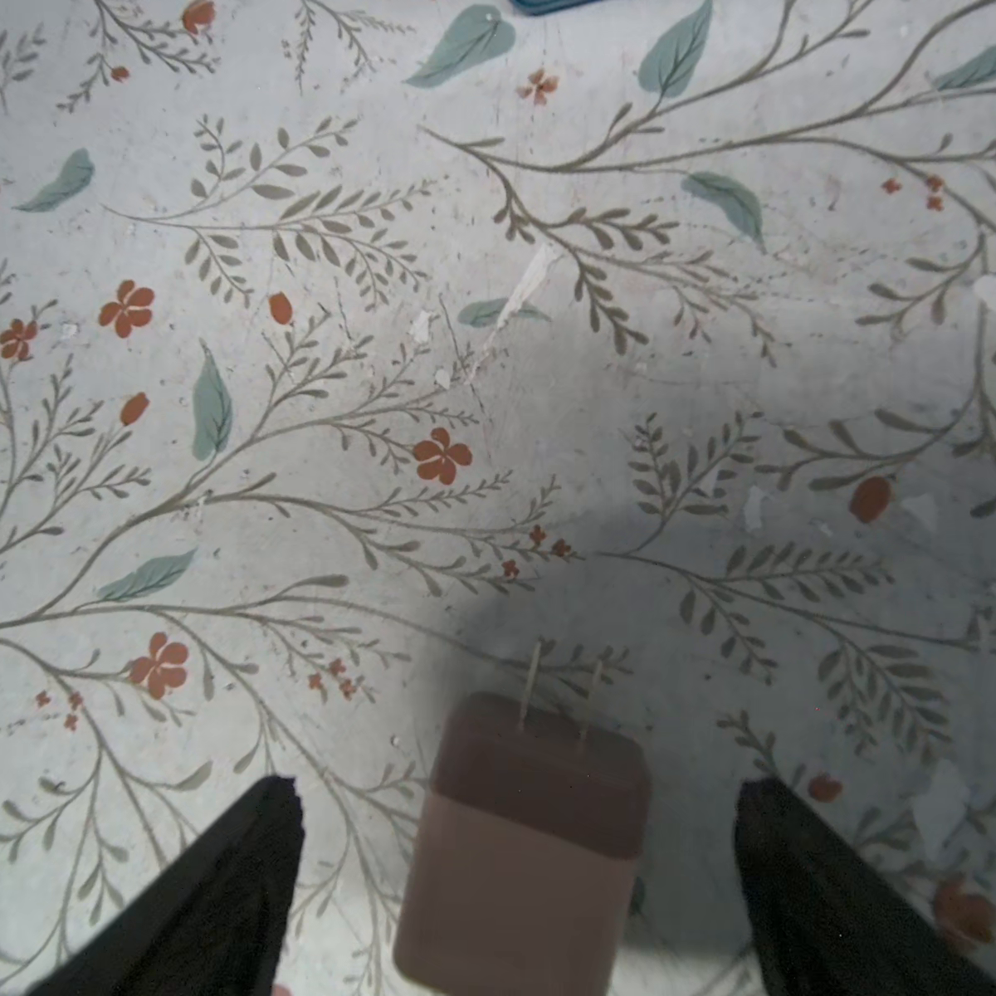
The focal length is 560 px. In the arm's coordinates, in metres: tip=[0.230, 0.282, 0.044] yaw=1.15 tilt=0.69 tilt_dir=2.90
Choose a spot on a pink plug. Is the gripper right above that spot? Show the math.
Pink plug: pixel (527, 855)
Spot straight below the gripper: (541, 792)
Gap right in the image ≈ -0.003 m
Gap up in the image ≈ -0.011 m
Image right, in the arm's axes = (cos(yaw), sin(yaw)) = (cos(1.15), sin(1.15)) = (0.408, 0.913)
Image up, in the arm's axes = (-sin(yaw), cos(yaw)) = (-0.913, 0.408)
Move = gap right · image right + gap up · image up = -0.003 · (0.408, 0.913) + (-0.011) · (-0.913, 0.408) = (0.009, -0.007) m
New position = tip + move = (0.230, 0.282) + (0.009, -0.007) = (0.239, 0.275) m
Length of the move = √(0.009² + (-0.007)²) = 0.011 m
Lined up (within 0.02 m)? 0.011 < 0.02, so yes
